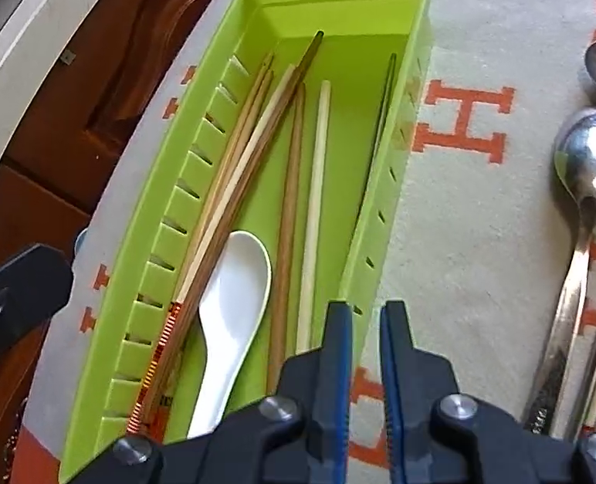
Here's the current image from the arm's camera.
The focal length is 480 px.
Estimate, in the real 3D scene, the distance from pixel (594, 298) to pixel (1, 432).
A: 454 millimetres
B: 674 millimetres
A
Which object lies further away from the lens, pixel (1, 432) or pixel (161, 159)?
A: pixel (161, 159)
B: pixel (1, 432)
B
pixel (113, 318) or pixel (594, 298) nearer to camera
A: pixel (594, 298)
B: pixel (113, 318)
A
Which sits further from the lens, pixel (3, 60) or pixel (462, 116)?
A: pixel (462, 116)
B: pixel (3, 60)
B
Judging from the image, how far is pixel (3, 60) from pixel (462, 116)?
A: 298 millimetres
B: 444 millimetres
A
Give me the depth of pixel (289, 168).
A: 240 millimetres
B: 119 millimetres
A
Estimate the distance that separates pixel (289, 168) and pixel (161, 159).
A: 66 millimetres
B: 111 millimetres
A
